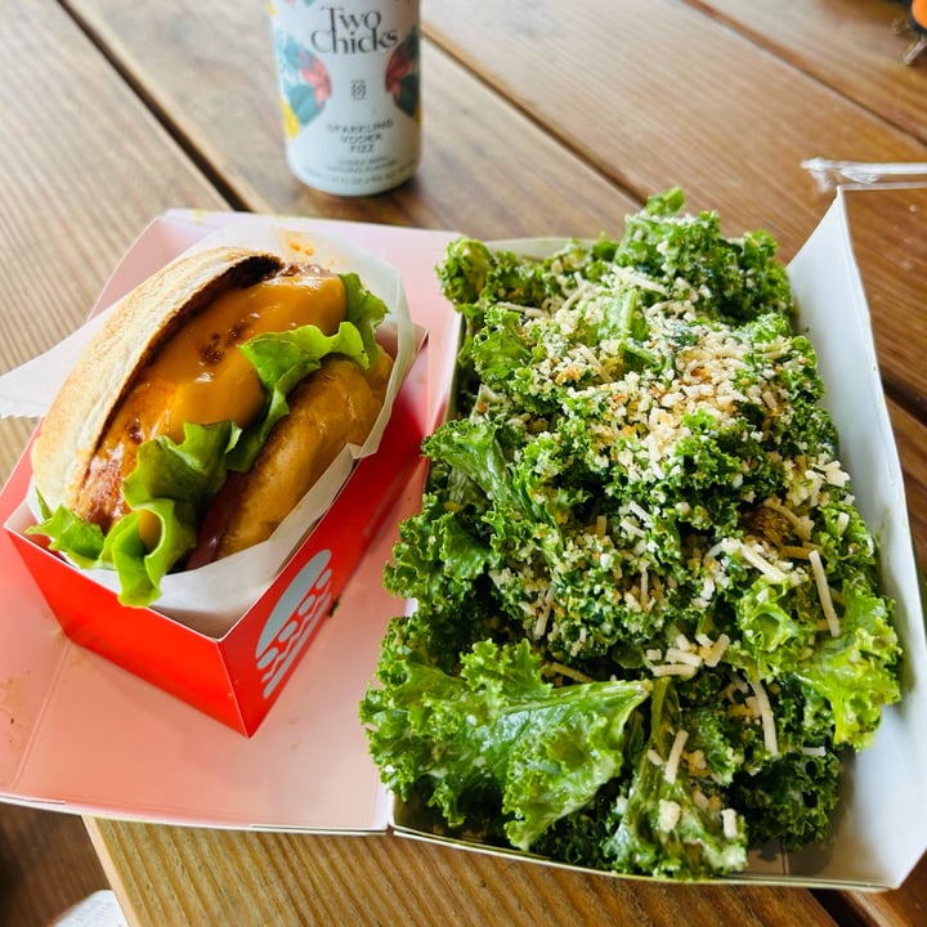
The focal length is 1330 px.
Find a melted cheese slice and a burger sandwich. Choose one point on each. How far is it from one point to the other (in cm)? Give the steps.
Melted cheese slice: at (204, 376), depth ≈ 39.1 cm
Burger sandwich: at (205, 412), depth ≈ 38.5 cm
Offset in the image plane ≈ 1.1 cm
Depth offset = 39.1 - 38.5 = 0.6 cm
Distance = sqrt(offset in the image plane^2 + depth offset^2) = sqrt(1.1^2 + 0.6^2) = 1.3 cm
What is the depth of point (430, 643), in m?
0.39
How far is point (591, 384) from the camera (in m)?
0.41
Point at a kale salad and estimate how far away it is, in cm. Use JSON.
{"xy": [634, 565], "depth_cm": 37.5}
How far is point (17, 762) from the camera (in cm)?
40.0
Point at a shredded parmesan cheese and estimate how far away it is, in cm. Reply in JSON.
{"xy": [824, 594], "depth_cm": 37.7}
